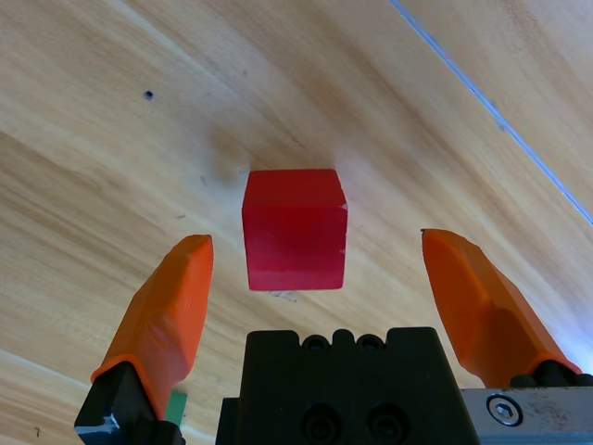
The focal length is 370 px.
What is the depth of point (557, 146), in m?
0.167
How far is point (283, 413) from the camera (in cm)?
6.4
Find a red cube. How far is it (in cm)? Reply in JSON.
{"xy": [295, 209], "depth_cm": 13.5}
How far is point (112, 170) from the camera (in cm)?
16.9
